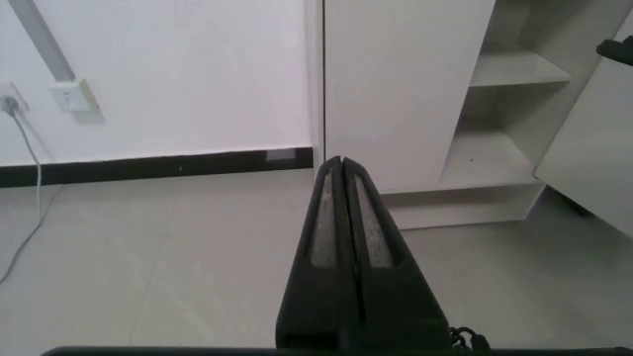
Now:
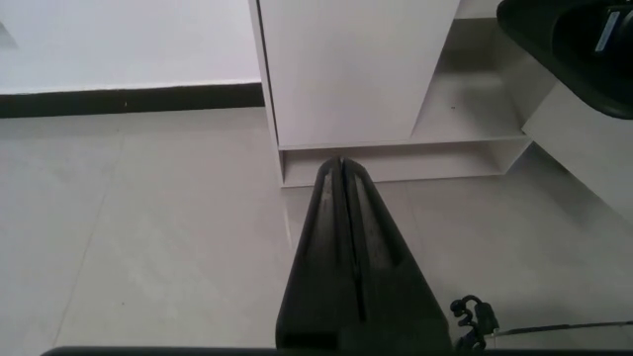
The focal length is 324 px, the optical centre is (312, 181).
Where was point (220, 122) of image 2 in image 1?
[263, 181]
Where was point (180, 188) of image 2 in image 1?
[231, 239]
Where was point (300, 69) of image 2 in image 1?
[352, 127]
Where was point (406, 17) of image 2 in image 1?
[435, 85]
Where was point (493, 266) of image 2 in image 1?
[531, 301]
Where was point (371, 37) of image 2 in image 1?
[409, 100]
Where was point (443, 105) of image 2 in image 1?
[463, 158]
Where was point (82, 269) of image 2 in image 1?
[143, 314]
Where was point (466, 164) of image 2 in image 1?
[489, 211]
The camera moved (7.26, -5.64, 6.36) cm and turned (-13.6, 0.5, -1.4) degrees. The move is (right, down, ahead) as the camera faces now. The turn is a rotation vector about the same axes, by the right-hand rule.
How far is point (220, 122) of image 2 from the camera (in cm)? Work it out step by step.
Match in image 1: (263, 181)
Lens distortion: small
Without the rotation = (263, 181) rotated by (13.6, -0.5, 1.4) degrees = (260, 101)
Disparity in x = 260 - 220 = 40 px
Pixels from centre = 260 - 312 = -52 px
Depth = (focal length · move right - pixels from centre · move ahead) / disparity = (324 · 7.26 - (-52) · 6.36) / 40 = (2352.24 - (-330.72)) / 40 = 2682.96 / 40 = 67.1 cm
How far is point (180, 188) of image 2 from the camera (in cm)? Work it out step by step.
Match in image 1: (231, 239)
Lens distortion: small
Without the rotation = (231, 239) rotated by (13.6, -0.5, 1.4) degrees = (229, 160)
Disparity in x = 229 - 180 = 49 px
Pixels from centre = 229 - 312 = -83 px
Depth = (focal length · move right - pixels from centre · move ahead) / disparity = (324 · 7.26 - (-83) · 6.36) / 49 = (2352.24 - (-527.88)) / 49 = 2880.12 / 49 = 58.8 cm
